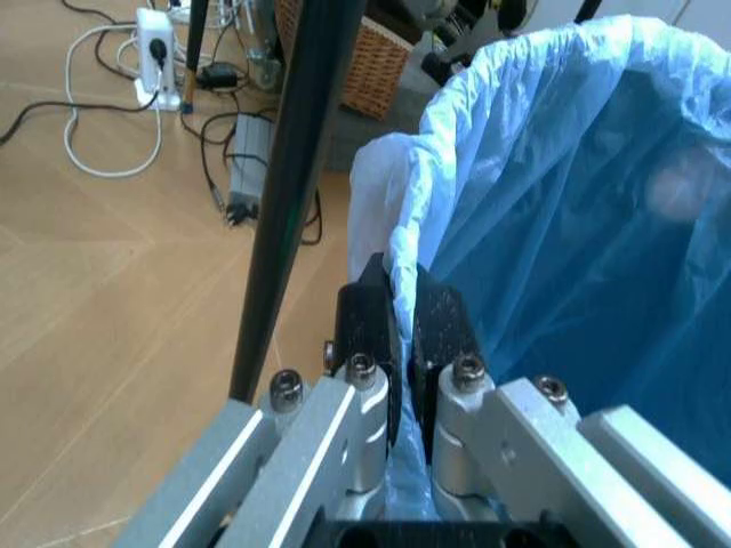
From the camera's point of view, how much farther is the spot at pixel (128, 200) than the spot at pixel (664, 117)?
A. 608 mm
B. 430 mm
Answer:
A
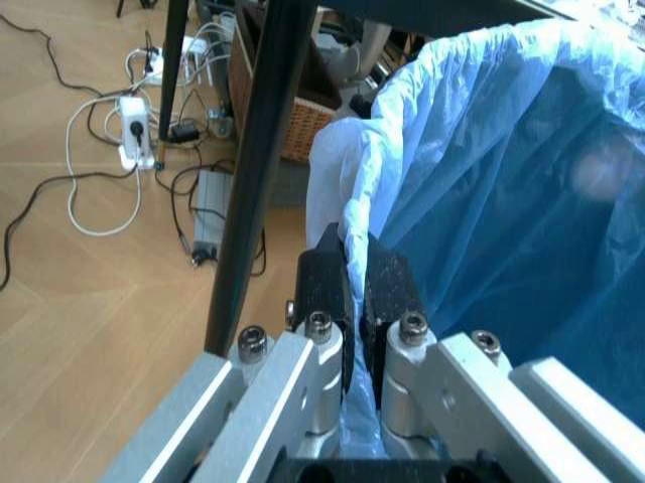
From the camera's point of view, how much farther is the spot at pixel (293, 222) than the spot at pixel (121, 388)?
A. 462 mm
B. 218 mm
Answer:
A
